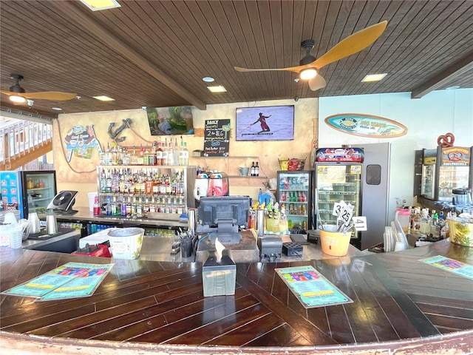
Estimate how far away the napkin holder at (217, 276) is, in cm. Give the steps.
Opposite edges: (213, 255), (213, 297)
Real size ≈ 19.2 cm
Size in pixels = 297 − 255 = 42 px
Focal length ≈ 230 px
Distance from the camera = focal length × real size ÷ size in pixels = 230 × 19.2 ÷ 42 = 105.1 cm
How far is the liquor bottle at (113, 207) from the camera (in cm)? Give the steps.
Opposite edges: (113, 195), (113, 215)
Real size ≈ 38.5 cm
Size in pixels = 215 − 195 = 20 px
Distance from the camera = focal length × real size ÷ size in pixels = 230 × 38.5 ÷ 20 = 442.8 cm
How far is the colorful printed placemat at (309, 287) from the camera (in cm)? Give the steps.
Opposite edges: (275, 269), (352, 302)
Real size ≈ 42.0 cm
Size in pixels = √((352 − 275)² + (302 − 269)²) = 84 px
Distance from the camera = focal length × real size ÷ size in pixels = 230 × 42.0 ÷ 84 = 115.0 cm
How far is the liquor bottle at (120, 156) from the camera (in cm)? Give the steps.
Opposite edges: (120, 145), (120, 165)
Real size ≈ 39.2 cm
Size in pixels = 165 − 145 = 20 px
Distance from the camera = focal length × real size ÷ size in pixels = 230 × 39.2 ÷ 20 = 450.8 cm
